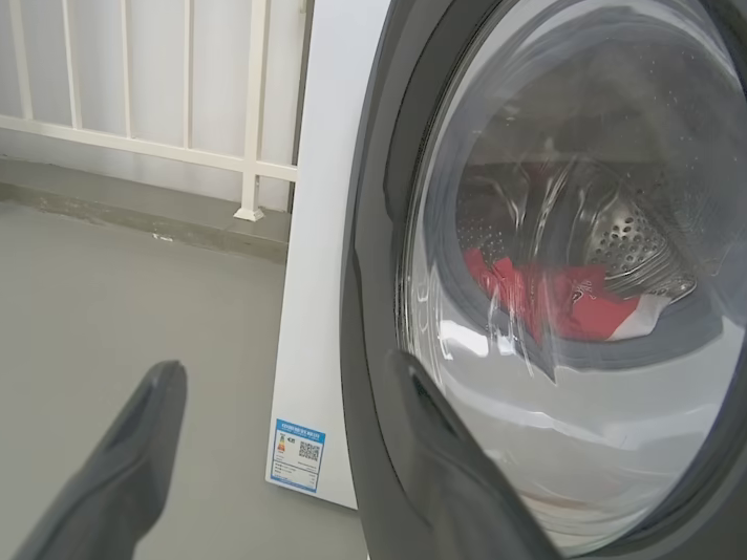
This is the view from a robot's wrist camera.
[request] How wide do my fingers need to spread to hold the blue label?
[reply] around 6.2 centimetres
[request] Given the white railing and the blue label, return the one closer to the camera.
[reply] the blue label
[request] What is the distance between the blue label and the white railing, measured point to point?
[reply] around 98.2 centimetres
